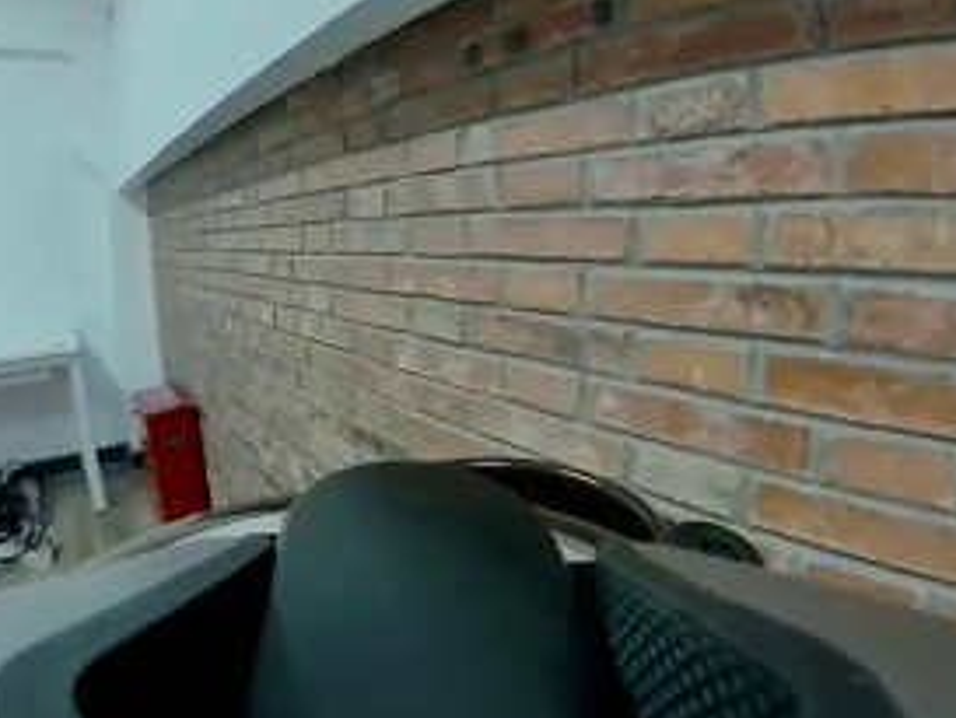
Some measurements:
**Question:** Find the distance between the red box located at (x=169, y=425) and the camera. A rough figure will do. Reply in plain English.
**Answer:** Close to 187 centimeters.

